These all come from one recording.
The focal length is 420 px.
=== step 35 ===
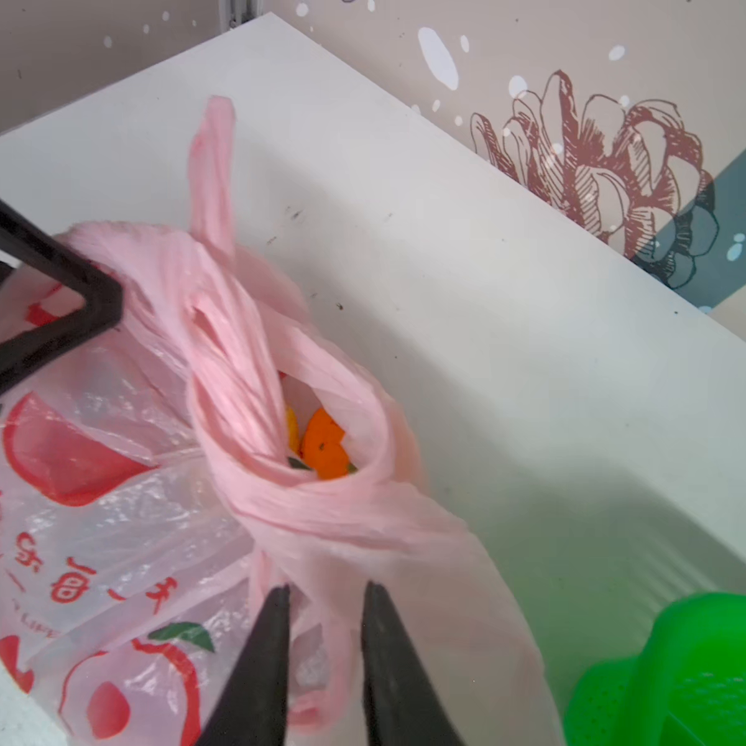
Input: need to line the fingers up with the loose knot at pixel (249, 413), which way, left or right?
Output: left
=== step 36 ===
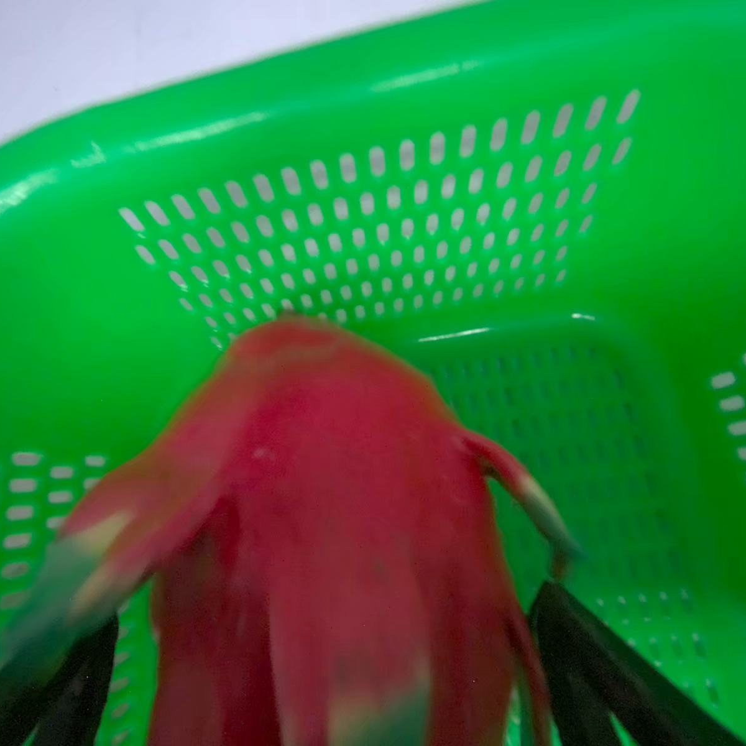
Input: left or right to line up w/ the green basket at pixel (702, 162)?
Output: right
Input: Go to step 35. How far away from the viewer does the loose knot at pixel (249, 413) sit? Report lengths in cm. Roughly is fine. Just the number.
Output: 13
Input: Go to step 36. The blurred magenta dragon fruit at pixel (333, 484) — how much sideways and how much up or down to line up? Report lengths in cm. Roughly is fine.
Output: 0 to the right, 3 up
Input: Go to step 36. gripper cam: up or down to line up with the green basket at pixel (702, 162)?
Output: up
